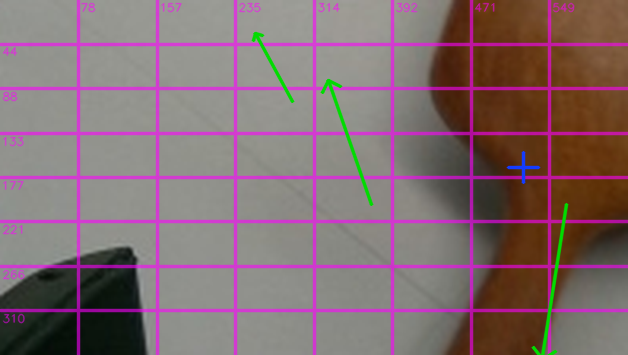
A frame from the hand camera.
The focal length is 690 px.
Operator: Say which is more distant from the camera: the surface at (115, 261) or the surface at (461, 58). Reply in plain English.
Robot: My answer is the surface at (461, 58).
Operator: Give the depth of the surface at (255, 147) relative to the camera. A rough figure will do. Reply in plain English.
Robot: 21 cm from the camera.
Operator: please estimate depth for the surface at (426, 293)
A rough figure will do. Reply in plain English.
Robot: Its depth is about 18 cm.
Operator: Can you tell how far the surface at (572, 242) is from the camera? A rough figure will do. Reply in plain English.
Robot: Somewhere near 15 cm.
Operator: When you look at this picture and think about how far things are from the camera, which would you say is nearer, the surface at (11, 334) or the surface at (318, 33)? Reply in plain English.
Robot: The surface at (11, 334) is nearer.
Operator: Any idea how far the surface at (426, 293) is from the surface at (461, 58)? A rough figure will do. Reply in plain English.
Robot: Estimated: 6 cm.
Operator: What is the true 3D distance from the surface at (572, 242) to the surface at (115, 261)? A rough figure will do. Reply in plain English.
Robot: ~10 cm
